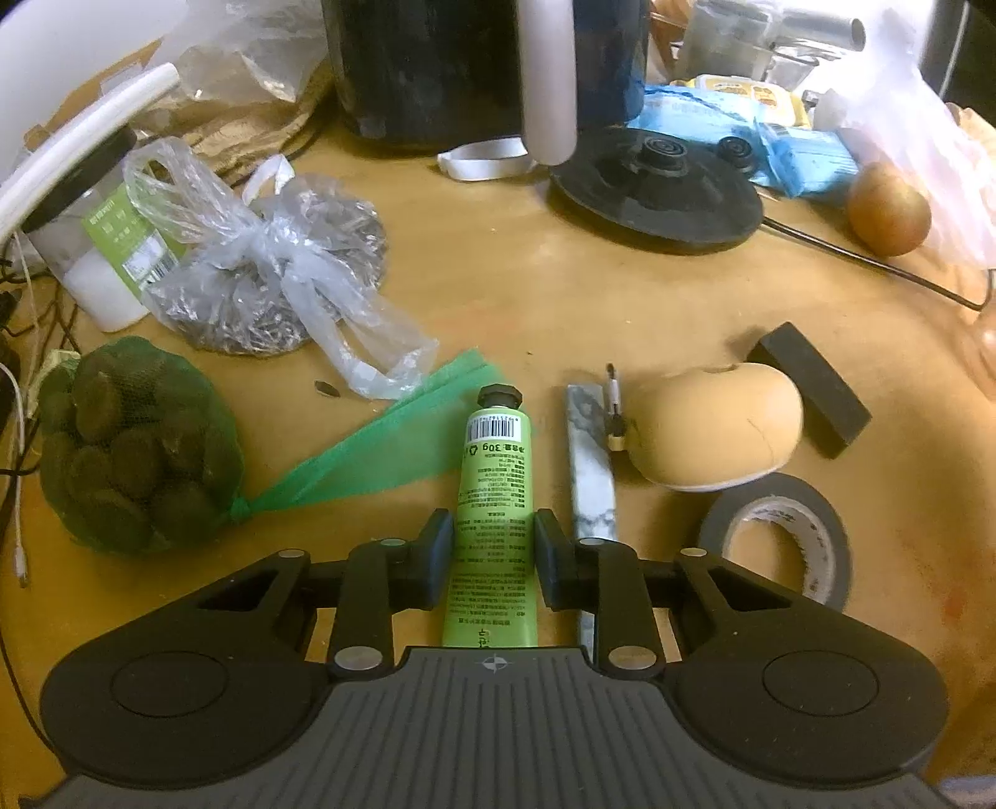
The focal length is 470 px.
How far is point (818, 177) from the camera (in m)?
0.228
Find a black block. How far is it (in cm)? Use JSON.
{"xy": [810, 389], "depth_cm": 15.5}
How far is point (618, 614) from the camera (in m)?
0.073
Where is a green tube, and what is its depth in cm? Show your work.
Location: (495, 492)
Edges: (455, 516), (533, 515)
Size in pixels = √((533 − 455)² + (516 − 515)²) = 78 px
True size ≈ 2.3 cm
Distance = focal length × true size / size in pixels = 470 × 2.3 / 78 = 13.9 cm
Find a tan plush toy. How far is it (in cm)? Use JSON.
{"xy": [716, 430], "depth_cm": 12.6}
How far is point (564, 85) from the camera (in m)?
0.184
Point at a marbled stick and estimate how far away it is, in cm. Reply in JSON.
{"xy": [590, 461], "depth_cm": 15.2}
